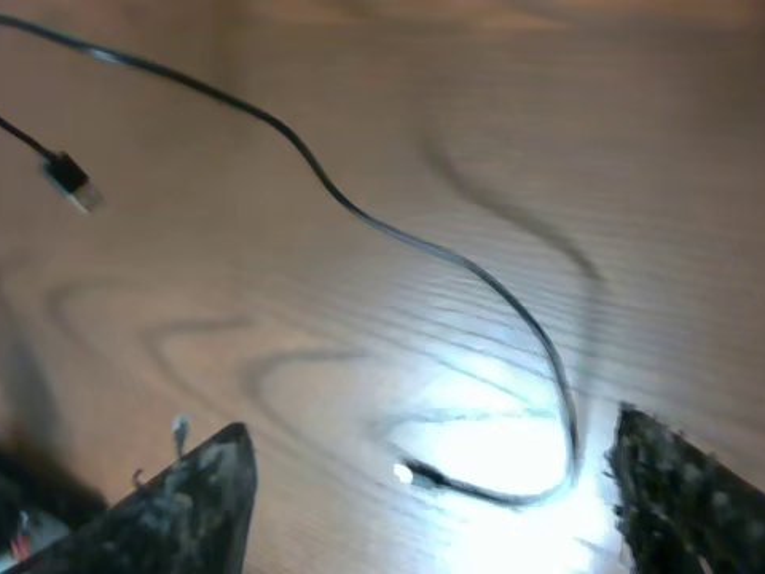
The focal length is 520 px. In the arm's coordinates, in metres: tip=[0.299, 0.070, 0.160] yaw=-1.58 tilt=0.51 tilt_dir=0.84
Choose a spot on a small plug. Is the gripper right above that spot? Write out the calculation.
Small plug: at (83, 200)
Going straight down, the gripper lands at: (559, 323)
Gap right in the image ≈ -0.346 m
Gap up in the image ≈ 0.068 m
Image right, in the arm's axes = (cos(yaw), sin(yaw)) = (cos(-1.58), sin(-1.58)) = (-0.009, -1.000)
Image up, in the arm's axes = (-sin(yaw), cos(yaw)) = (1.000, -0.009)
Move = gap right · image right + gap up · image up = -0.346 · (-0.009, -1.000) + 0.068 · (1.000, -0.009) = (0.071, 0.345) m
Target = tip + move = (0.299, 0.070) + (0.071, 0.345) = (0.370, 0.415) m
Distance to move = √(0.071² + 0.345²) = 0.352 m
Lined up (within 0.02 m)? 0.352 ≥ 0.02, so no
